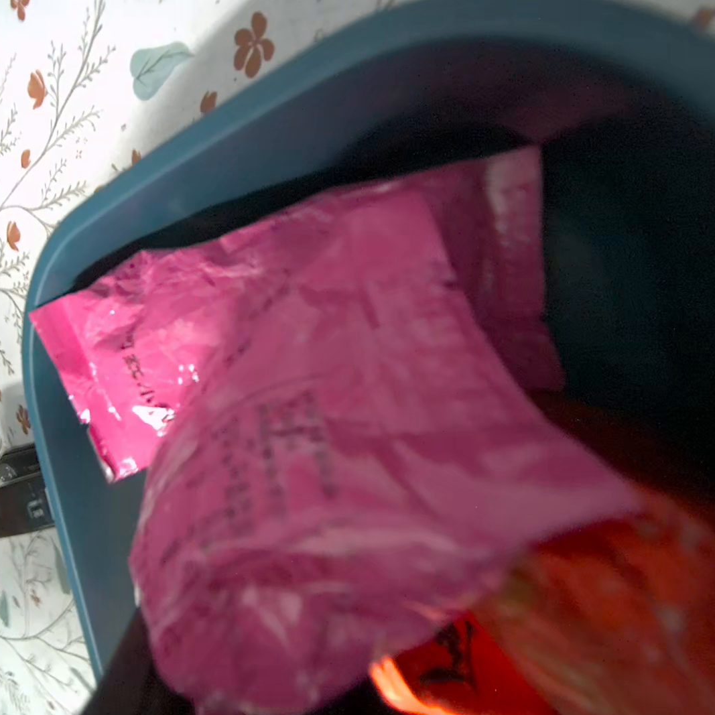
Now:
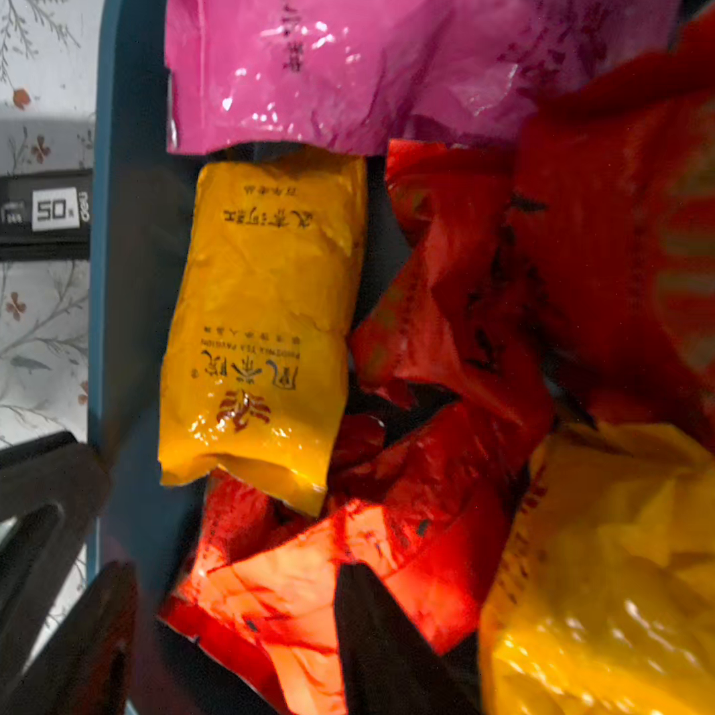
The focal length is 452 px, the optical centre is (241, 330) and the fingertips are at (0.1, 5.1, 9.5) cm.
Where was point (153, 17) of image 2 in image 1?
[57, 384]
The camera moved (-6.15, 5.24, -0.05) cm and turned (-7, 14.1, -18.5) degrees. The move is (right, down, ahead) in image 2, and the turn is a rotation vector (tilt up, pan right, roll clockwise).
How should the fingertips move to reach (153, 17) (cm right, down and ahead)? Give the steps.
In image 1: (57, 384)
Lens distortion: small
With the camera's turn undone = (57, 384) rotated by (7, -14.1, 18.5) degrees = (-89, 243)
Disparity in x = -89 - 153 = -242 px
Pixels from centre = -89 - 241 = -330 px
Depth = (focal length * move right - pixels from centre * move ahead) / disparity = (452 * (-6.15) - (-330) * (-0.05)) / (-242) = (-2779.8 - 16.5) / (-242) = -2796.3 / (-242) = 11.6 cm
Right of the camera ≈ -2.2 cm
Down from the camera ≈ -7.5 cm
From the fingertips = (right, down, depth) - fingertips = (-2.2, -7.5, 11.6) - (0.1, 5.1, 9.5) = (-2.3, -12.6, 2.1) cm
If I closed now, would that point be between the fingertips? no
